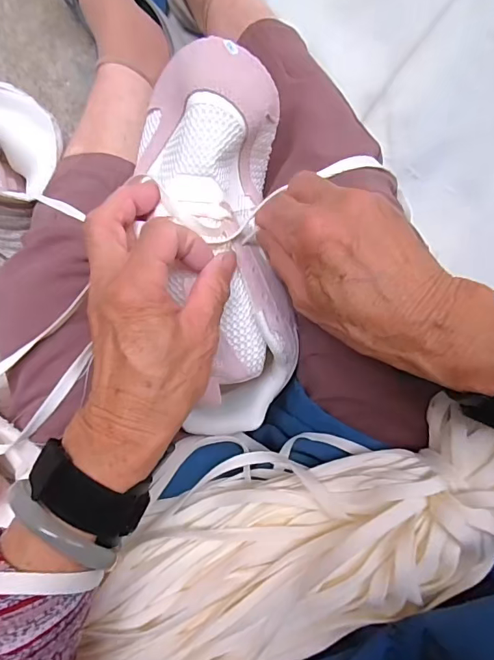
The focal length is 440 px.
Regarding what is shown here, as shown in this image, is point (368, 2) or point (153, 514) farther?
point (368, 2)

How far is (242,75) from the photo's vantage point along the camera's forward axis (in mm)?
249

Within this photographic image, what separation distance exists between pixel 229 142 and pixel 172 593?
0.265m

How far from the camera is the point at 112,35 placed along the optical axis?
461mm

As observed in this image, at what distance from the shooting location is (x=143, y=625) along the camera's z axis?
0.855 ft

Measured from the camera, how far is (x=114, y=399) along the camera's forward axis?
0.217 metres

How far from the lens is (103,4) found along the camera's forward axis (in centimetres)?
47.1

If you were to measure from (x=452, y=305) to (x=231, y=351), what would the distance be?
0.132 metres

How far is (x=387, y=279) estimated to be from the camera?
209mm

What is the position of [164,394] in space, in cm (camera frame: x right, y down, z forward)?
(-4.0, 3.2, 21.6)

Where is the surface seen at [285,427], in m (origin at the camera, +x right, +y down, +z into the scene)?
(0.032, 0.082, 0.370)

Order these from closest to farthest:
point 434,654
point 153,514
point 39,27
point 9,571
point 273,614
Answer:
1. point 9,571
2. point 434,654
3. point 273,614
4. point 153,514
5. point 39,27

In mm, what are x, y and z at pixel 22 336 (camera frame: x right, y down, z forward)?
(-143, 4, 282)

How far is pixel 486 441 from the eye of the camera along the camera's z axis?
0.247m

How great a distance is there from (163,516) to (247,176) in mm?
230

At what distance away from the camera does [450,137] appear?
58.6 centimetres

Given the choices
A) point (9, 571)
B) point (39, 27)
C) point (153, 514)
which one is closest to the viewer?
point (9, 571)

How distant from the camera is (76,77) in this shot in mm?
576

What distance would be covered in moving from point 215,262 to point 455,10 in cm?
56.7

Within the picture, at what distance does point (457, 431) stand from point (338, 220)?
14.1cm

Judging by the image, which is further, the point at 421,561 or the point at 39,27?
the point at 39,27

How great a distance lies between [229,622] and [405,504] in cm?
12.1

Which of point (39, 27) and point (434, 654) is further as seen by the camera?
point (39, 27)
